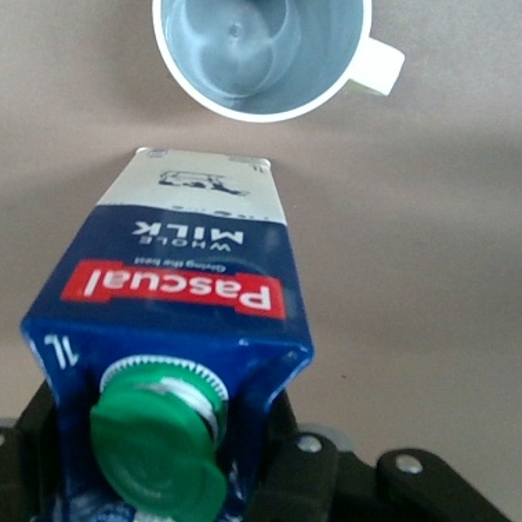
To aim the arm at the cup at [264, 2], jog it 1.8 inches right and 6.4 inches up.
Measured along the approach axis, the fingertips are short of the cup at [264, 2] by 5.3 inches.
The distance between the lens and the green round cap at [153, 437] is 4.4 inches.
